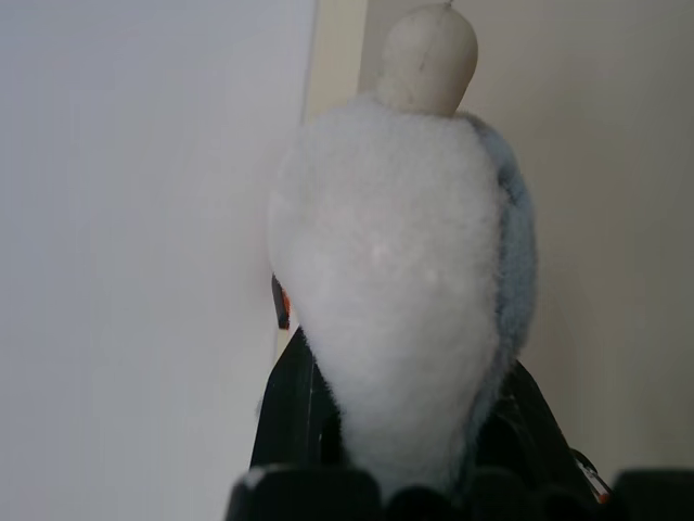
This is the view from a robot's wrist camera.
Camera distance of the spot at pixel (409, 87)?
roughly 0.064 metres
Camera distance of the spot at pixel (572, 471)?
roughly 0.064 metres
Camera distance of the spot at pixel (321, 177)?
roughly 0.065 metres
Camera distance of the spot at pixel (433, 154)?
roughly 0.061 metres
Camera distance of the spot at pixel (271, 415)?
roughly 0.063 metres
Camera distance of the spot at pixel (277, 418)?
roughly 0.063 metres
